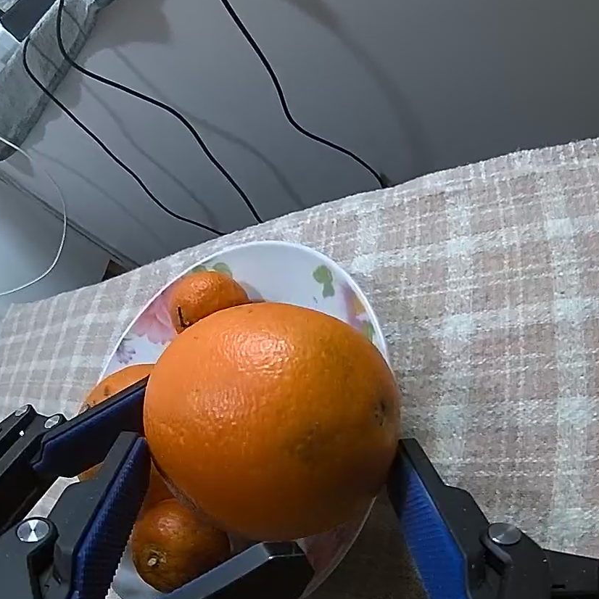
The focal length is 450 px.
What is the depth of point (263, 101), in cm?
38.8
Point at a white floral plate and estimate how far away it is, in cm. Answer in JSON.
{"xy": [278, 271], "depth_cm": 20.3}
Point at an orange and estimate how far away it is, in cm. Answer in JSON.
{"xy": [270, 406], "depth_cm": 9.0}
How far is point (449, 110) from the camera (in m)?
0.34
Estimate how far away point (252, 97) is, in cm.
38.5
